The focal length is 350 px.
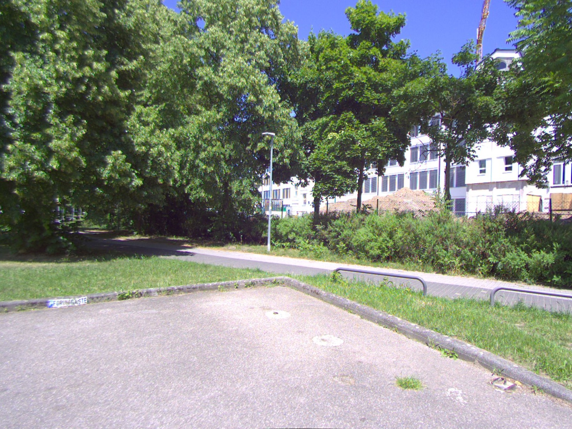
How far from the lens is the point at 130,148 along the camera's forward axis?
1244cm

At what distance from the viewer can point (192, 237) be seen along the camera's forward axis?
17.1 meters

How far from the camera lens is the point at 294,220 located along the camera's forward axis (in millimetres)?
15245

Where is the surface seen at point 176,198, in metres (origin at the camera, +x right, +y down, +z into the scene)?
(-6.97, -0.96, 22.93)

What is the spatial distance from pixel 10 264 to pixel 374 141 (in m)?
10.7

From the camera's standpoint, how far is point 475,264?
31.0ft

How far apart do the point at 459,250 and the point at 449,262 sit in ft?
1.52

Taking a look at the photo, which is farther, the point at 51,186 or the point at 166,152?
the point at 166,152

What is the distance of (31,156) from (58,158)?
57cm

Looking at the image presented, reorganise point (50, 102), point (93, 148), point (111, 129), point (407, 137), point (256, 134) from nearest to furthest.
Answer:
point (50, 102), point (93, 148), point (111, 129), point (407, 137), point (256, 134)

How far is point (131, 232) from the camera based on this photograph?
19361 mm

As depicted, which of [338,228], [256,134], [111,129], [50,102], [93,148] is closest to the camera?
[50,102]

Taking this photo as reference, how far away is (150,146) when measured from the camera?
1106 centimetres

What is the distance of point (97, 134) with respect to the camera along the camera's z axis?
35.8 feet

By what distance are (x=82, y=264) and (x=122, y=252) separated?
293 centimetres

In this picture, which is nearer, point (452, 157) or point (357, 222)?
point (452, 157)

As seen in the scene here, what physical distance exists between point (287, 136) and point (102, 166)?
750 cm

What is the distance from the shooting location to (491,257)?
968 cm

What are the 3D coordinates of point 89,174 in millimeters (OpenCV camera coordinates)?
(-6064, -1190, 11252)

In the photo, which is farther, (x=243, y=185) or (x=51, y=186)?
(x=243, y=185)

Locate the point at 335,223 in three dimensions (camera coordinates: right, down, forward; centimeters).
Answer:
(185, 32, 1291)

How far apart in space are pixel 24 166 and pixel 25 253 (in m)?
2.30

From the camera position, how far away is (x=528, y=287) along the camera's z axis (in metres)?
6.79
